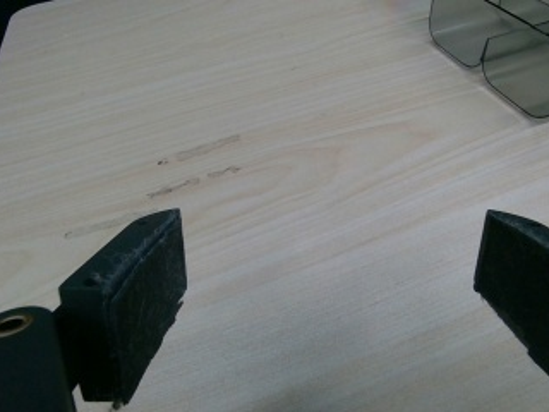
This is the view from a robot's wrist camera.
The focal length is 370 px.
For the log: distance between point (x=175, y=378) and point (x=378, y=330)? Measure in metres. Round it. Leave out the unit.

0.08

which of point (x=102, y=313) and point (x=96, y=181) does the camera see from farther away

point (x=96, y=181)

Give me the depth of point (x=175, y=378). Measure in metres. Round it. Leave out the unit.

0.15

Could you estimate how far point (x=453, y=268) is from the camera? Measure in metres. Round it. Leave out the unit.

0.16

